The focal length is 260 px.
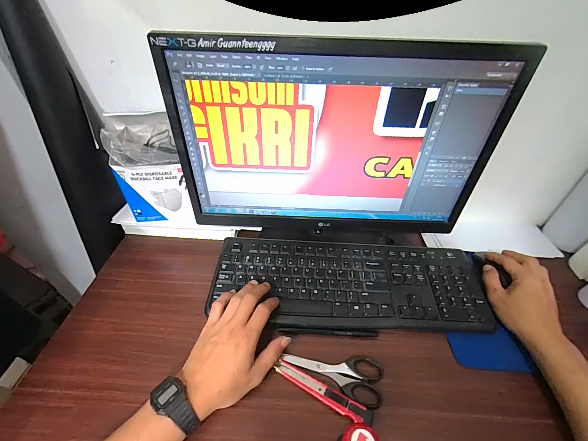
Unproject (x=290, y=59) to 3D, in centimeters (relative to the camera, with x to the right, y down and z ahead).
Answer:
(-0.4, -18.3, 29.9)

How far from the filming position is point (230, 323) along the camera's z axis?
1.123 ft

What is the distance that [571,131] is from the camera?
47.8 centimetres

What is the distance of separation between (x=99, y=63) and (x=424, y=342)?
644mm

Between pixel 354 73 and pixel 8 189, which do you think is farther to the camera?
pixel 8 189

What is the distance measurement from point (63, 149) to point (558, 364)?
781 mm

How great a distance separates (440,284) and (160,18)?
0.586 m

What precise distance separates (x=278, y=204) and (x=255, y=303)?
0.159 meters

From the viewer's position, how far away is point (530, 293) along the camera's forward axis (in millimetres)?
385

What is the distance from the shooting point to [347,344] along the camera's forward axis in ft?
1.246

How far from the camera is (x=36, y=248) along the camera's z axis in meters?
0.644

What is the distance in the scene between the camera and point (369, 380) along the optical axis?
34.7 centimetres

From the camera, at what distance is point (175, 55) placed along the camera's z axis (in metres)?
0.299

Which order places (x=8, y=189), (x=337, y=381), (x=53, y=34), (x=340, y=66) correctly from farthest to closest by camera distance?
(x=8, y=189) → (x=53, y=34) → (x=337, y=381) → (x=340, y=66)

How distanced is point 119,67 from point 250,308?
422mm

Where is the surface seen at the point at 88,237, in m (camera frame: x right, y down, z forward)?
(-0.402, 0.033, 0.514)

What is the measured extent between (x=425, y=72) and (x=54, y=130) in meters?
0.546

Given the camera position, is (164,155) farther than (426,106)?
Yes

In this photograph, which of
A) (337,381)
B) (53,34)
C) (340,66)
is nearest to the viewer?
(340,66)

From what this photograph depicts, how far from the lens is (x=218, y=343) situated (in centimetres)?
32.9

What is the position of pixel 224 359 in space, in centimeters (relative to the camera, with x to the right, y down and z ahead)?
(-8.3, 16.8, 31.7)

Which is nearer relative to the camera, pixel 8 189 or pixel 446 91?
pixel 446 91

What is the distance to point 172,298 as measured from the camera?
1.506ft
